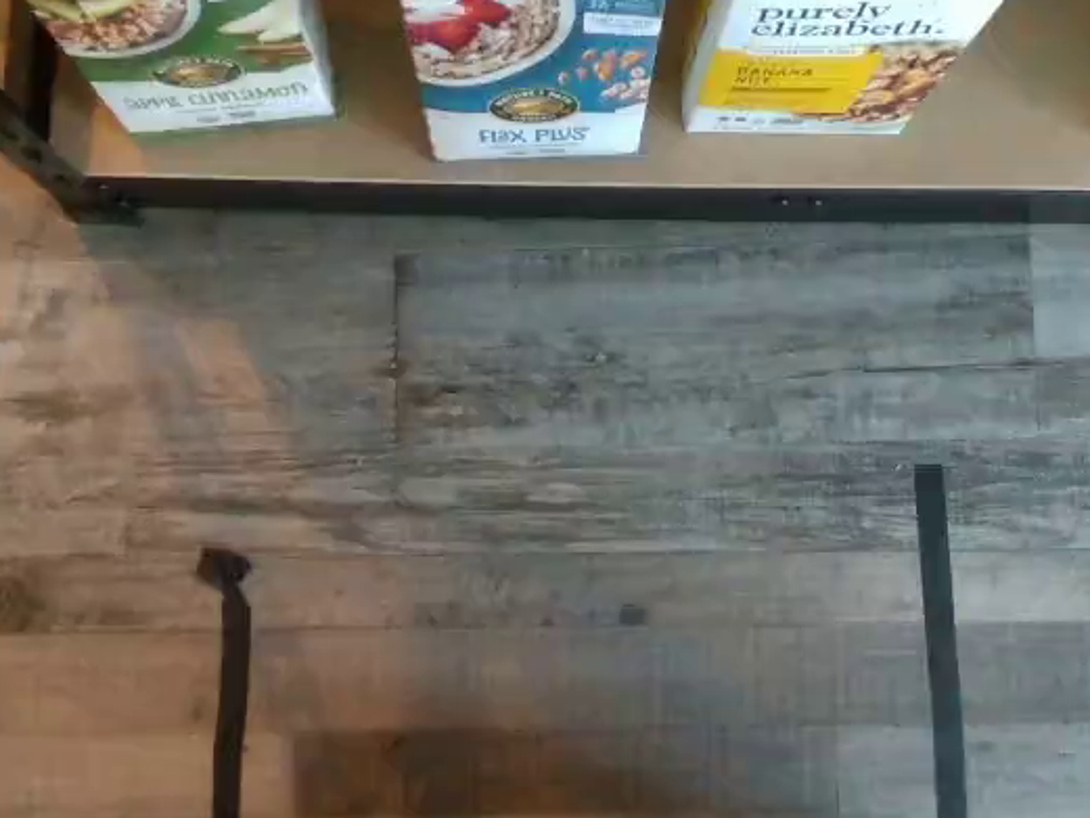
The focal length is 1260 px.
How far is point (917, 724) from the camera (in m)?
0.81
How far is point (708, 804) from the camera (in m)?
0.81
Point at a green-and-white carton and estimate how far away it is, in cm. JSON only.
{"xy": [187, 38], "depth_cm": 65.3}
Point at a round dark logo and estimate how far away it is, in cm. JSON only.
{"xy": [530, 105], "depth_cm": 68.9}
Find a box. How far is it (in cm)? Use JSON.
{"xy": [530, 47], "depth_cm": 63.2}
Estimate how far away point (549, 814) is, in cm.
81.2
